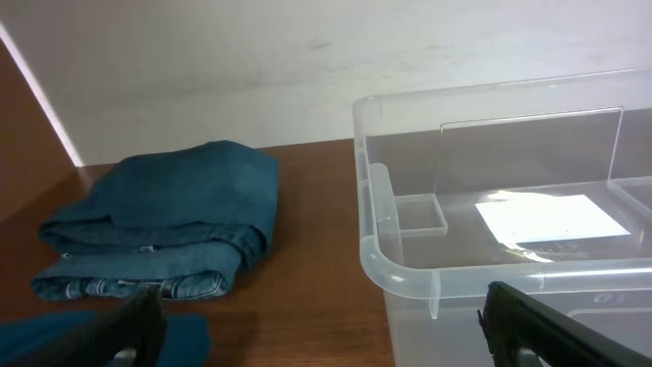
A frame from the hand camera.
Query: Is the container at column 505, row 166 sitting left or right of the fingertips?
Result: Right.
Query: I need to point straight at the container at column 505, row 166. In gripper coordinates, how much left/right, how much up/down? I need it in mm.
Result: Aligning the claw with the container at column 505, row 166 in the end effector's frame takes 216 mm to the right and 84 mm down.
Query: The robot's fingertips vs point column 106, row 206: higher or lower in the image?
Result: The robot's fingertips are lower in the image.
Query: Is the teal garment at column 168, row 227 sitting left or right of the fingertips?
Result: Left.
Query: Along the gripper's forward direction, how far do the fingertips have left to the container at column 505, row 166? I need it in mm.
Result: 297 mm.
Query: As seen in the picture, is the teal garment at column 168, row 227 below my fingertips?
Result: No.
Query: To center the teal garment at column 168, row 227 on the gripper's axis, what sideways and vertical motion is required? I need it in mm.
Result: You'd move 171 mm to the left and 127 mm down.
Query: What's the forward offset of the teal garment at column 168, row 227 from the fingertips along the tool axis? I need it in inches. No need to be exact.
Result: The teal garment at column 168, row 227 is 9 in ahead.
